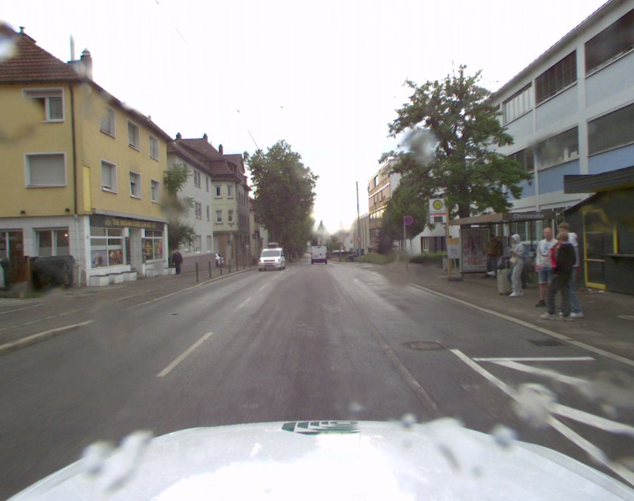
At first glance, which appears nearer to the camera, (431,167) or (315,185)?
(431,167)

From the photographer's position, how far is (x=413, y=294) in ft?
50.3

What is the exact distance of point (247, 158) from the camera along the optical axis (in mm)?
61995

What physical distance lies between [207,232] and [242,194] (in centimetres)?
2463

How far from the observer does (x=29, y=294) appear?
16007mm

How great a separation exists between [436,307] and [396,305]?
1102 mm

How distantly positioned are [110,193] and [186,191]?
1502cm

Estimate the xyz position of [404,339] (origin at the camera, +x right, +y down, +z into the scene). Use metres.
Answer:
(1.45, 1.48, 7.83)

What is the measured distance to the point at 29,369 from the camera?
6.49 m

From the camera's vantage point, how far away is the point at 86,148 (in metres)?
20.6

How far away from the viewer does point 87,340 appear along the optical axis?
848 centimetres

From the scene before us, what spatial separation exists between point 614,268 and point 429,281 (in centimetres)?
800

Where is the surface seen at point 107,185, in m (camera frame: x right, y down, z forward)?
(-10.61, -3.26, 23.27)

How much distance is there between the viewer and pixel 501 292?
1366 cm

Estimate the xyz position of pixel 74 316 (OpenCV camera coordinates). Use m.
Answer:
(-6.02, 1.60, 11.47)

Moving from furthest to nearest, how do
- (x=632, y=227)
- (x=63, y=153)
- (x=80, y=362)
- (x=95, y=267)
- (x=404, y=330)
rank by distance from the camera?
(x=95, y=267) > (x=63, y=153) > (x=632, y=227) > (x=404, y=330) > (x=80, y=362)

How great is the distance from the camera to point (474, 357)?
6446 millimetres

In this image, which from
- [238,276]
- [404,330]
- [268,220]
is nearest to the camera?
[404,330]

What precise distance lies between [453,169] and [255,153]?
46.6 meters

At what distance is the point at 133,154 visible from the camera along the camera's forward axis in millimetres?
26276

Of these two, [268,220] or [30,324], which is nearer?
[30,324]

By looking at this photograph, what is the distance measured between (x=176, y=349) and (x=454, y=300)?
8.47 meters

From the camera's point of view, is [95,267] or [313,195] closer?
[95,267]
